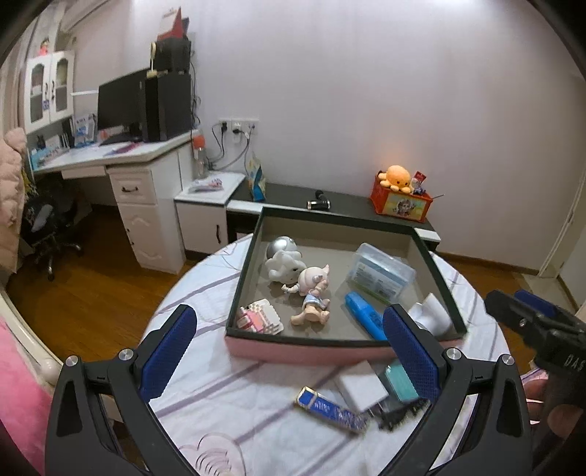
Tell me the distance from the camera to the table near (205, 304). In centimetres, please. 27.3 centimeters
Tell me the distance from the camera to the tray near (330, 217). In centimetres, please. 38.1 centimeters
Tell me the distance from the camera to the spot at (246, 290). In centimetres, please. 26.8 centimeters
Tell me the distance from the camera to the spot at (425, 316). In centimetres, please. 22.9 centimeters
Tell me the distance from the camera to the spot at (391, 201). In centimetres, please. 113.9 centimeters
Tell me the distance from the camera to the spot at (207, 319). In centimetres, please. 25.6 centimeters
From the camera, how far is the spot at (249, 385)? In centimetres, please. 19.7 centimeters
How far is the spot at (329, 327) from where the picture was taken? In centimetres, please. 26.3 centimeters
